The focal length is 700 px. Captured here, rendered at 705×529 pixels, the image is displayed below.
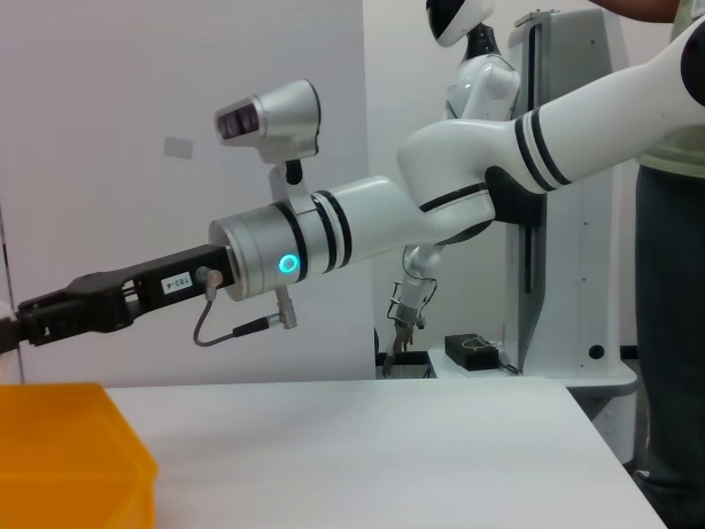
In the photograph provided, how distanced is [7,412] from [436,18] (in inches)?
70.88

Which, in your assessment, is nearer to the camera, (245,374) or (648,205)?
(245,374)

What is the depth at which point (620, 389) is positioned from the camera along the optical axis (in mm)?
1951

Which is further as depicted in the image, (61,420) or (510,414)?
(510,414)

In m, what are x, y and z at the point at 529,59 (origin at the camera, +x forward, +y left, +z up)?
(1.918, -0.480, 0.557)

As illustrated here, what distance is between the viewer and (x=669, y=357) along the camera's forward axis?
143.1cm

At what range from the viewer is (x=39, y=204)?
0.758m

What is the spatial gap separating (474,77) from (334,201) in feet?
4.904

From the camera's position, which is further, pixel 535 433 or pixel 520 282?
pixel 520 282

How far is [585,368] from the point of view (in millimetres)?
2019

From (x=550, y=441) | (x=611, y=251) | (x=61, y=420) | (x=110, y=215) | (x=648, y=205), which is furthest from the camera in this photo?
(x=611, y=251)

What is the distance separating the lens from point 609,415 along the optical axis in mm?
2024

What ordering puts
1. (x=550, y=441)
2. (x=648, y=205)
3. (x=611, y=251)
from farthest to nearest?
(x=611, y=251) > (x=648, y=205) > (x=550, y=441)

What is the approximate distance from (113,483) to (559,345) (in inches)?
67.93

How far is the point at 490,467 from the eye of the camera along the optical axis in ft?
1.877

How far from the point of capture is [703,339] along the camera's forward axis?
1.394 m

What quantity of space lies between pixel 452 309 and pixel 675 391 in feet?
4.243

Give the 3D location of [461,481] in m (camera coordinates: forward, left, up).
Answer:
(0.553, -0.085, -0.171)

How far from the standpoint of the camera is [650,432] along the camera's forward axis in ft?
4.934

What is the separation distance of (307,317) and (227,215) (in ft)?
0.472

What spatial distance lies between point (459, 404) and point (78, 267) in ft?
1.433

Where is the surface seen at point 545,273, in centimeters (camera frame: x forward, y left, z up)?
(197.2, -54.1, -2.6)

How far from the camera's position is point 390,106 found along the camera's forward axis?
8.111 ft
